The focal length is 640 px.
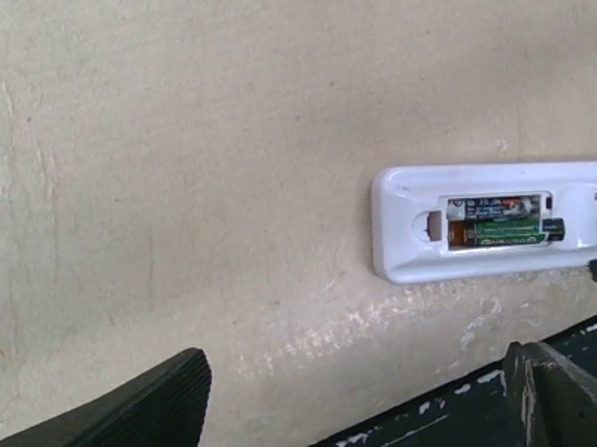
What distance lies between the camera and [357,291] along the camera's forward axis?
273mm

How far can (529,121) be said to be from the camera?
28.8cm

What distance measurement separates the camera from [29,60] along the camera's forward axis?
0.792ft

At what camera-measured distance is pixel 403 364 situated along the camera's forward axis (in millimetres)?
280

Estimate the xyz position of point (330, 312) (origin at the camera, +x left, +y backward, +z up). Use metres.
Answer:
(-0.014, -0.271, -0.038)

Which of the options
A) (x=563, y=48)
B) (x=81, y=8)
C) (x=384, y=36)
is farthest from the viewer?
(x=563, y=48)

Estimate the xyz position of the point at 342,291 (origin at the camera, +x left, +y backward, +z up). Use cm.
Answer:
(-1.9, -27.2, -2.9)

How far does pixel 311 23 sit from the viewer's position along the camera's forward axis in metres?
0.263

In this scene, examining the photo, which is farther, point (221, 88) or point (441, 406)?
point (441, 406)

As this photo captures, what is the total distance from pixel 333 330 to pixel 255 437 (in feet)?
0.178

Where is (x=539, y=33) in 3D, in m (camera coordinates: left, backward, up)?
(-0.111, -0.286, 0.088)

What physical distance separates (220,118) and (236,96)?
11 mm

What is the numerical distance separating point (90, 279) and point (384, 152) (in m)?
0.125

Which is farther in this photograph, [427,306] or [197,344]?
[427,306]

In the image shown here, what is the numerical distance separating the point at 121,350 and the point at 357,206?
0.108m

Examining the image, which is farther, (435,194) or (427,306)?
(427,306)

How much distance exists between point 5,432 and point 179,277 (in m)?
0.082

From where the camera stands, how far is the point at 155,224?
0.832ft

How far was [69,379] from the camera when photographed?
9.83 inches

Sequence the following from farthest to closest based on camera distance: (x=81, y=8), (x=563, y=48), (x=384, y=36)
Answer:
(x=563, y=48) → (x=384, y=36) → (x=81, y=8)

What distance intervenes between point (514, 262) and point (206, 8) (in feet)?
0.532

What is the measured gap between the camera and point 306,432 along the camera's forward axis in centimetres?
27.2

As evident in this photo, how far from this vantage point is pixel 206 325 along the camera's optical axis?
260mm
